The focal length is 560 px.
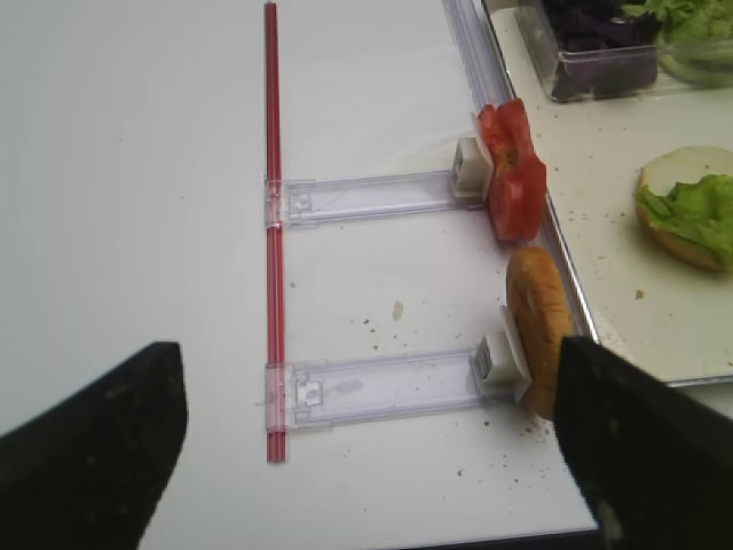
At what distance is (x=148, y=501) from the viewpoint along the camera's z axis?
10.3 centimetres

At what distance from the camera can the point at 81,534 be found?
0.08m

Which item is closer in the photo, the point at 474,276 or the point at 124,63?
the point at 474,276

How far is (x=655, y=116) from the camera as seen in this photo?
0.43m

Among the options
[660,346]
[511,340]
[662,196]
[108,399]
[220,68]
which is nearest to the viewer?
[108,399]

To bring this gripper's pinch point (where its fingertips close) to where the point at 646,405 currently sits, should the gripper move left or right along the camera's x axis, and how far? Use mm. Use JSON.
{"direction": "right", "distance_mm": 42}

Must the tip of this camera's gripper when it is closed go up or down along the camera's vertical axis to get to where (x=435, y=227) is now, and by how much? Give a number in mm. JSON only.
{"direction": "up", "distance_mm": 42}

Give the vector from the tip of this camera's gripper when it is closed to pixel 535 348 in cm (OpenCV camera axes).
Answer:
(8.0, 2.1, 15.2)

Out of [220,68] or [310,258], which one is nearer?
[310,258]

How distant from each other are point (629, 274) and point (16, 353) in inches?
15.14

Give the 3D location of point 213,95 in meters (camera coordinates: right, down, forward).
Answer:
(-0.125, -0.124, 0.457)

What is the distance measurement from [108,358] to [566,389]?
0.30 meters

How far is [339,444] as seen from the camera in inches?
12.32

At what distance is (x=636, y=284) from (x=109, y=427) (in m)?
0.34

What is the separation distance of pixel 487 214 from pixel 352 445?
0.587 feet

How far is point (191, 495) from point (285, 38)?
14.53 inches

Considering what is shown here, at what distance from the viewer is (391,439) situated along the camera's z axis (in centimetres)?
31.4

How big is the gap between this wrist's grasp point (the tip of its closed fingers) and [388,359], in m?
0.22

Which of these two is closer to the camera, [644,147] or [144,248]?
[144,248]

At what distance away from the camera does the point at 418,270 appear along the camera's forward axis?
1.211ft

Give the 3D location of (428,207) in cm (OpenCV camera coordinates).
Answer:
(4.3, -2.8, 39.5)

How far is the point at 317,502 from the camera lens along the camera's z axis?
29.8 centimetres

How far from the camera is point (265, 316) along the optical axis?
0.35m

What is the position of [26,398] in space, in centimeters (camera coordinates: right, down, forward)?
(-19.9, 8.7, 33.0)

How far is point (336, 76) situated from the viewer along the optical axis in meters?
0.47

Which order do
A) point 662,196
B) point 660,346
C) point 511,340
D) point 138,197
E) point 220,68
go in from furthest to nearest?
point 220,68 → point 138,197 → point 662,196 → point 660,346 → point 511,340

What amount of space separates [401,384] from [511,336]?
0.245 feet
